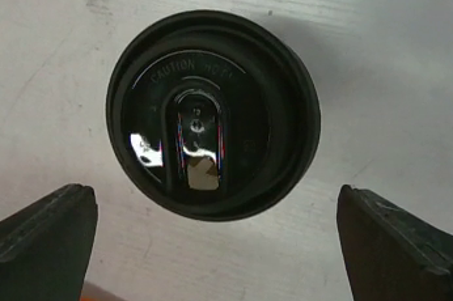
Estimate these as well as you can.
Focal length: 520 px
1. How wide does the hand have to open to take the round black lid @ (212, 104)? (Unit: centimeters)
8.8 cm.
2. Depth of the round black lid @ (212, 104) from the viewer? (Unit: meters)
0.200 m.
